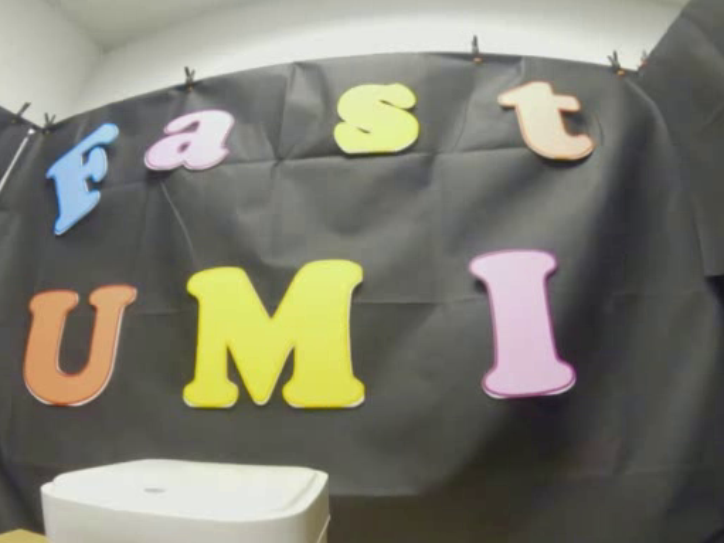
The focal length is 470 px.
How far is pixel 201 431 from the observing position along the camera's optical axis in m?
0.747

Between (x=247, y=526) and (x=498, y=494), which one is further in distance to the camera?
(x=498, y=494)

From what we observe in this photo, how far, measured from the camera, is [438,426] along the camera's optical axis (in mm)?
693

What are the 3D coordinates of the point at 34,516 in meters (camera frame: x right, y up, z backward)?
(-0.779, -0.566, -0.690)

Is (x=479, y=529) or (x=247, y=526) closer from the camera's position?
(x=247, y=526)

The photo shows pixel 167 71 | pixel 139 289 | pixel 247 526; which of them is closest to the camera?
pixel 247 526

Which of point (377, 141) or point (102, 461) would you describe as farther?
point (377, 141)

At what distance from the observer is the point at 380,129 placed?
994 millimetres

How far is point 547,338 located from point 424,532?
43.4 cm

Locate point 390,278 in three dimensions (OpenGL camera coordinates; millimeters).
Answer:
(51, -14, -826)

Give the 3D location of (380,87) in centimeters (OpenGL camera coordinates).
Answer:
(4.0, 53.5, -105.8)

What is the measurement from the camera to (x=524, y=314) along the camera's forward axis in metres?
0.741

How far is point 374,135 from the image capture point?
3.241 ft

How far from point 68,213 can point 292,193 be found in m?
0.615

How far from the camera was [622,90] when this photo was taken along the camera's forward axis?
90.9 centimetres

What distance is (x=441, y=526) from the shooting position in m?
0.630

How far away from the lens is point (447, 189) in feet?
2.967

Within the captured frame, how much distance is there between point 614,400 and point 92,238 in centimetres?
118.0

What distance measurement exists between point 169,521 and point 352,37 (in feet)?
5.024

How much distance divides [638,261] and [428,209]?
0.424 metres

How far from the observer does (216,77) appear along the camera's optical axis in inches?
46.47

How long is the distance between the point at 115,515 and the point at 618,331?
0.799m

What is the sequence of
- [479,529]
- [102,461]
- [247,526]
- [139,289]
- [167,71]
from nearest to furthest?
[247,526] → [479,529] → [102,461] → [139,289] → [167,71]
